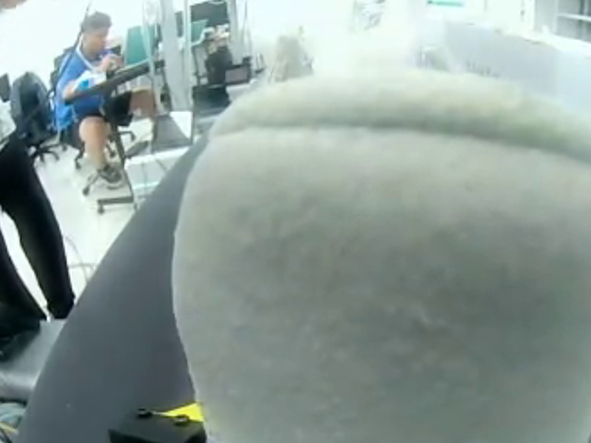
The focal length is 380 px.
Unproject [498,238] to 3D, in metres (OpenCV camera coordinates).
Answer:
(0.024, 0.002, 0.041)

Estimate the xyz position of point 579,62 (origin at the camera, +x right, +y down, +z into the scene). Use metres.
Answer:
(0.249, -0.160, 0.259)

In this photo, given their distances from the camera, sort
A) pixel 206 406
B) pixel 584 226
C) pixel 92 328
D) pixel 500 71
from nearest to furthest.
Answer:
pixel 584 226 → pixel 206 406 → pixel 92 328 → pixel 500 71

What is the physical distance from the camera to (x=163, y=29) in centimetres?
193.6

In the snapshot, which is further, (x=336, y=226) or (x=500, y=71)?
(x=500, y=71)

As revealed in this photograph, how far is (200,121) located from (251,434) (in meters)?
2.371

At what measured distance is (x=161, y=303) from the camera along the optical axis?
19.6cm

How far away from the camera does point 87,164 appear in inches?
126.24

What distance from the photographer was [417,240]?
0.043m

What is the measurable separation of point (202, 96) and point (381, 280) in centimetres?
251.5

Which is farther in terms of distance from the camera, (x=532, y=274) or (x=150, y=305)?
(x=150, y=305)

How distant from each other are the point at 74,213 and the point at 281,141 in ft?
8.937

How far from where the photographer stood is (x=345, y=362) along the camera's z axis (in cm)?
4.7

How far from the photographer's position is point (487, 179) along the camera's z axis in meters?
0.042

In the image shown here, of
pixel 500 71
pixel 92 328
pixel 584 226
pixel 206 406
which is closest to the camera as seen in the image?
pixel 584 226

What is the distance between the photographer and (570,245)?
0.038 m

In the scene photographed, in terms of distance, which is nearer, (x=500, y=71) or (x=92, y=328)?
(x=92, y=328)

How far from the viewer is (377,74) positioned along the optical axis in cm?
4.9

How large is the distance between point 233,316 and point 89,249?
2.114m

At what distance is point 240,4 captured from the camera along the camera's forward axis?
342.6 centimetres

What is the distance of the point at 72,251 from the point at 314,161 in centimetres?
221.4

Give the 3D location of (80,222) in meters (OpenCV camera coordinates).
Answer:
(-1.394, -0.029, 2.158)
